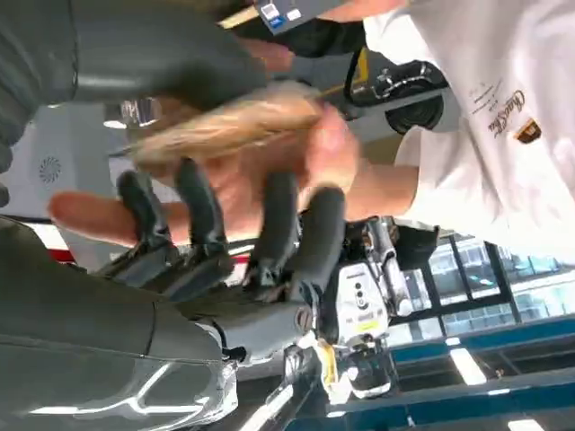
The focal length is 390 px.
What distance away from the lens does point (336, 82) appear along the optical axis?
238.9 cm

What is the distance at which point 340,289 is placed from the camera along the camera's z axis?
73.65 inches

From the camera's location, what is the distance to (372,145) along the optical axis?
2.861 metres

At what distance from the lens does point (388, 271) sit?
207.1 centimetres

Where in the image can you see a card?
(226,130)

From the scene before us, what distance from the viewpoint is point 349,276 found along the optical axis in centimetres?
189.2

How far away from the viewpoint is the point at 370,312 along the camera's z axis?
1.871 m
